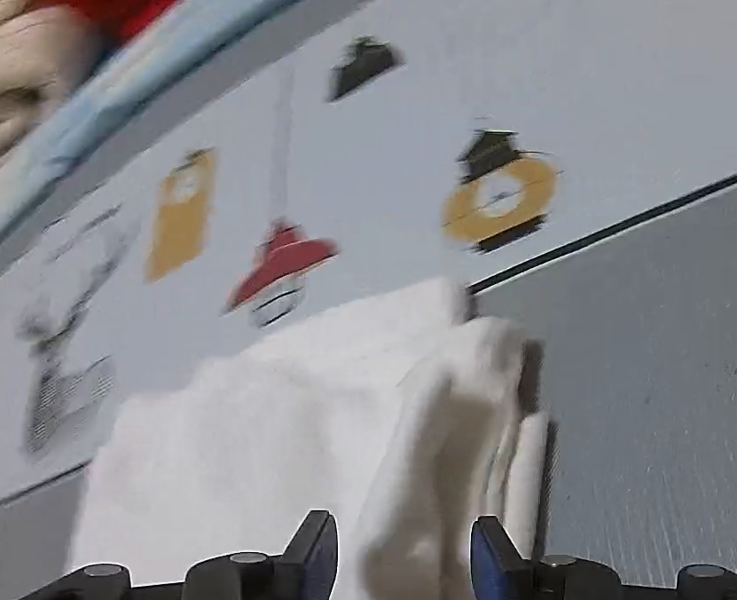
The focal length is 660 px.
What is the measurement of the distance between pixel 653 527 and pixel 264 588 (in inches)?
5.84

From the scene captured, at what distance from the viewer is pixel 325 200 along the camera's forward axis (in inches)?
15.15

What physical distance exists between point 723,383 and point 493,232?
0.423 ft

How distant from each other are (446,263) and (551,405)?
0.305 ft

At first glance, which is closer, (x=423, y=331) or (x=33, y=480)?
(x=423, y=331)

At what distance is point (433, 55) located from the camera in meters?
0.400

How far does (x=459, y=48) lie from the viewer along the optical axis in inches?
15.28

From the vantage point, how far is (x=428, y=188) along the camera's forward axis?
0.338m

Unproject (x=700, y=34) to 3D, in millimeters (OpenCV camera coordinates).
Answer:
(161, -137, 283)

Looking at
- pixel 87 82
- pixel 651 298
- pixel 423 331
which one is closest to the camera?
pixel 651 298

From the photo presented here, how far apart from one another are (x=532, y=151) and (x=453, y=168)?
4.4cm

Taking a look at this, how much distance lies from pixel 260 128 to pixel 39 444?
29.1 cm

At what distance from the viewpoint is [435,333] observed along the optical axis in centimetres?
25.9

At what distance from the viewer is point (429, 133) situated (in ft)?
1.184

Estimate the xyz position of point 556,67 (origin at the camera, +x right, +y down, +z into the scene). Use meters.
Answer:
(0.097, -0.125, 0.329)

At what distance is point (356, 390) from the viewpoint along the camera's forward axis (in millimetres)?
246

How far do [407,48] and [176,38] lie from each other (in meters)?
0.360

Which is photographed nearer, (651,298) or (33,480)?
(651,298)

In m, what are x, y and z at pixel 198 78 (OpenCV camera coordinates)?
(-0.166, -0.218, 0.612)

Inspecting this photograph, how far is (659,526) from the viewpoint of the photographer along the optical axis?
0.191 meters

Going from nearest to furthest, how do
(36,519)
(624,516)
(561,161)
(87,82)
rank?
(624,516)
(561,161)
(36,519)
(87,82)

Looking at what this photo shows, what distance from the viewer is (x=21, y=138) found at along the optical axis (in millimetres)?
860

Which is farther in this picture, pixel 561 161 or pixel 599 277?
pixel 561 161
